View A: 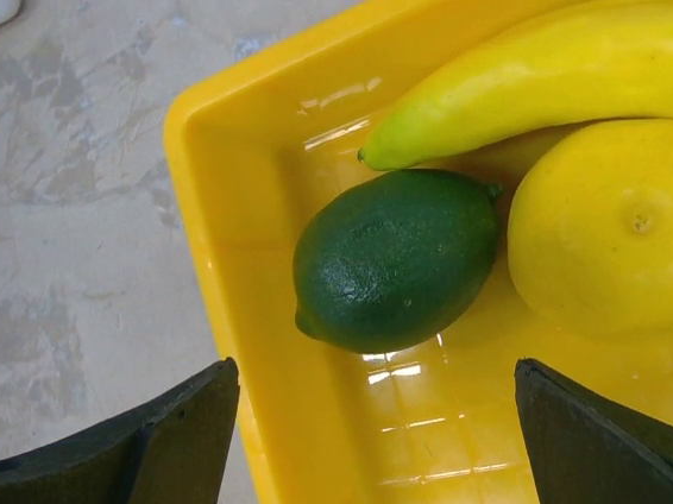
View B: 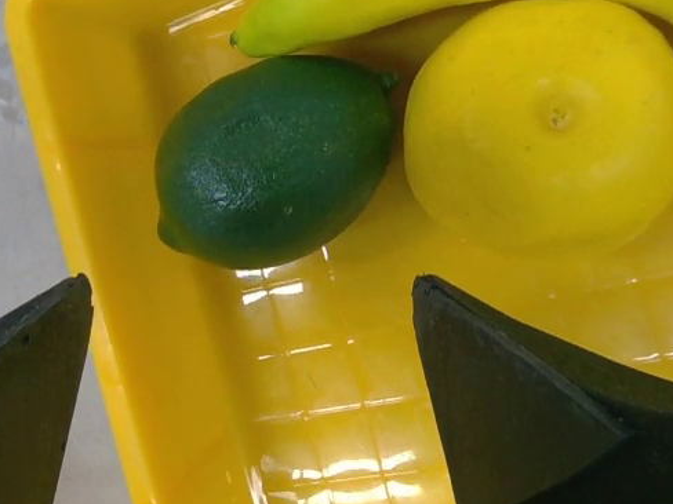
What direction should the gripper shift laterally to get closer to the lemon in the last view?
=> Right
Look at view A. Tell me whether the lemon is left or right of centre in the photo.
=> Right
